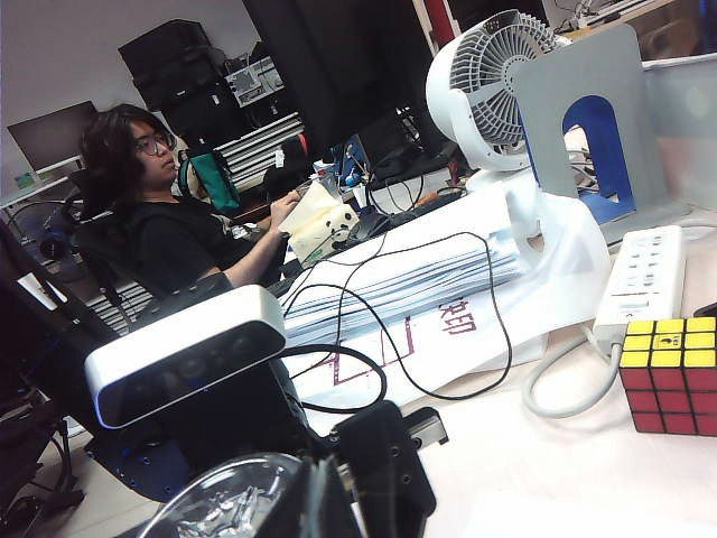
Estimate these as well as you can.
Question: depth of pixel 155,50
(a) 112.1 inches
(b) 61.0 inches
Answer: (a)

Question: depth of pixel 448,160
(a) 96.4 inches
(b) 44.3 inches
Answer: (b)

Question: depth of pixel 439,67
(a) 17.6 inches
(b) 32.9 inches
Answer: (b)

Question: depth of pixel 529,351
(a) 12.1 inches
(b) 19.1 inches
Answer: (b)

Question: depth of pixel 273,346
(a) 15.3 inches
(b) 7.9 inches
(c) 29.7 inches
Answer: (b)

Question: depth of pixel 421,205
(a) 199.3 inches
(b) 69.3 inches
(c) 117.5 inches
(d) 40.8 inches
Answer: (d)

Question: Work out how far pixel 583,414 is from the camera's viewpoint.
(a) 11.0 inches
(b) 15.9 inches
Answer: (b)

Question: If you measured straight from pixel 439,67 to pixel 155,50 with a ruler, what would you get?
(a) 100.2 inches
(b) 201.2 inches
Answer: (a)

